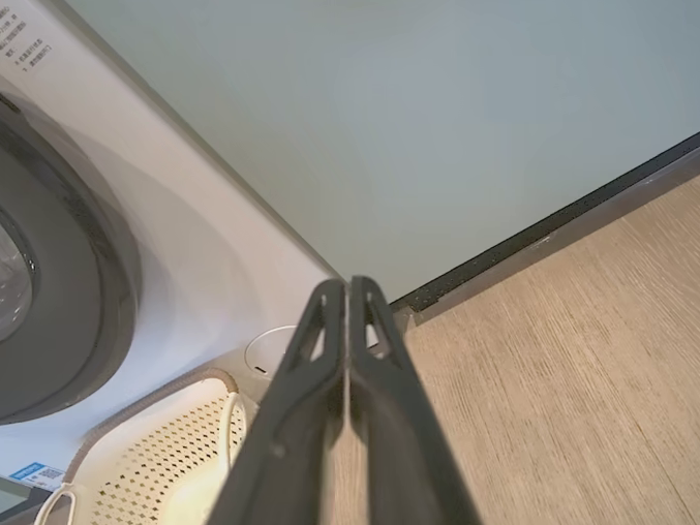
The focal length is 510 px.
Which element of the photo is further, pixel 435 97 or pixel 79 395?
pixel 79 395

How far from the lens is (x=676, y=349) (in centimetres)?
47.4

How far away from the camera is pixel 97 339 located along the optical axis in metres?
0.50

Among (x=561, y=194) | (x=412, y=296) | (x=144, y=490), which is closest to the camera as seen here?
(x=561, y=194)

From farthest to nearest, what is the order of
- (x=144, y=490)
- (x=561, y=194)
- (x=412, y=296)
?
(x=144, y=490)
(x=412, y=296)
(x=561, y=194)

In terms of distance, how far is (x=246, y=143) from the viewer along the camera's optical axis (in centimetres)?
41.5

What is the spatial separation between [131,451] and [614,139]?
2.248ft

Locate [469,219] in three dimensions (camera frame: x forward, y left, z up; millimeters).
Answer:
(517, -123, 44)

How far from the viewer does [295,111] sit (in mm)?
403

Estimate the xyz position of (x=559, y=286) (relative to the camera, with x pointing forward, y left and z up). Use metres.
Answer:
(0.578, -0.239, -0.028)

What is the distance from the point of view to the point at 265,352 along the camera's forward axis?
0.61 metres

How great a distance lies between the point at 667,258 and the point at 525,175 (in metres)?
0.19

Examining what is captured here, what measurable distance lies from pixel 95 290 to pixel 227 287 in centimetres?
12.6

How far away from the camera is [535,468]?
0.48 m

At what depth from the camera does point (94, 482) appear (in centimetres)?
65.9

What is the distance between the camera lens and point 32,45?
0.33 metres

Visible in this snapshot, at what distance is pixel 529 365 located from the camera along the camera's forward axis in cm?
54.3

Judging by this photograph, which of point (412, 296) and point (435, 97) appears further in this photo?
point (412, 296)

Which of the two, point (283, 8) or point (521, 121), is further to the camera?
point (521, 121)

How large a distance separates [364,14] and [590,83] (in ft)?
0.71

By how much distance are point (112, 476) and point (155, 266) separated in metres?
0.35

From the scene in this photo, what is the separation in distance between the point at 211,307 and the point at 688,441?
46.0 cm

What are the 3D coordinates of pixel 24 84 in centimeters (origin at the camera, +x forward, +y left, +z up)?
(35.2, 23.6, 12.9)
